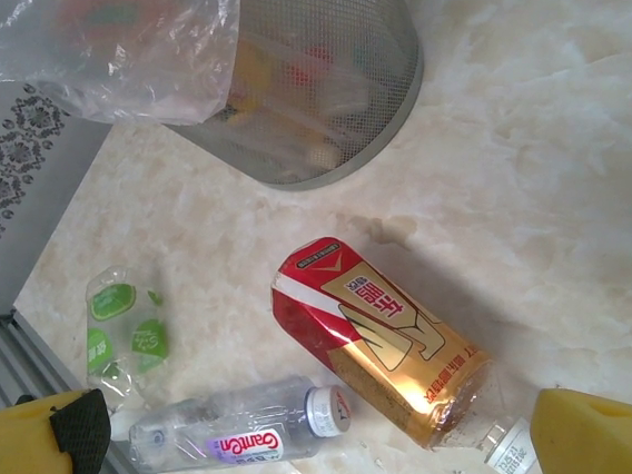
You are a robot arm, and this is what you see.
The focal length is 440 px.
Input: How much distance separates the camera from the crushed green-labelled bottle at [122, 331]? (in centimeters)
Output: Its depth is about 40.1 centimeters.
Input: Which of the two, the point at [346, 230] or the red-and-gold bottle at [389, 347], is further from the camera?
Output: The point at [346, 230] lies farther out.
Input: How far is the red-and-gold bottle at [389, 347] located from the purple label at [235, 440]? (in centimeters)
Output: Looks like 13.2 centimeters.
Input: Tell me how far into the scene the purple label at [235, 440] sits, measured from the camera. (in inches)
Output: I'd estimate 11.5 inches.
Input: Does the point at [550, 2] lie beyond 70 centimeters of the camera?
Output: no
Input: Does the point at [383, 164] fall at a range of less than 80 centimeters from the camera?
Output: yes
